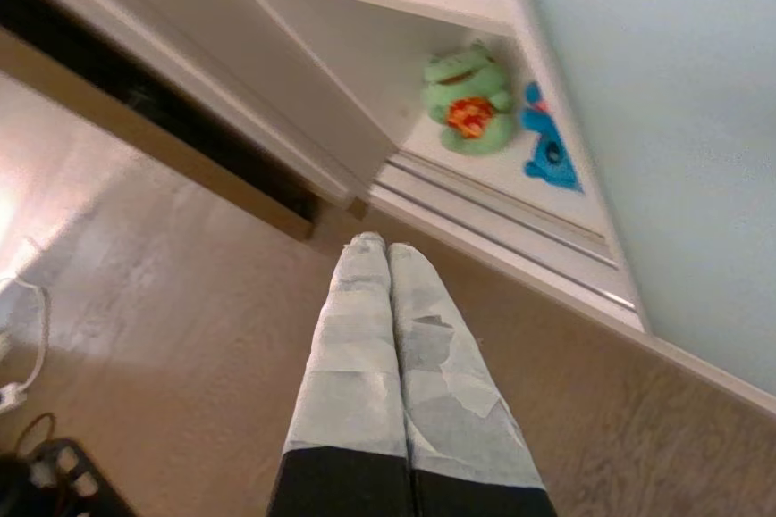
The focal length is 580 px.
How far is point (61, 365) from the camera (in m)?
1.521
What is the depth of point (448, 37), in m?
0.939
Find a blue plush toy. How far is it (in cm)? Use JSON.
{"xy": [552, 166], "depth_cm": 77.4}
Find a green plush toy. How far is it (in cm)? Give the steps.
Location: (468, 99)
Endpoints: (453, 54), (489, 153)
Span in pixels = √((489 - 453)² + (153 - 54)²) = 105 px
True span ≈ 16.6 cm
Distance from the camera = focal length · true span / span in pixels = 580 · 16.6 / 105 = 91.7 cm
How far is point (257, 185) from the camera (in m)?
1.052
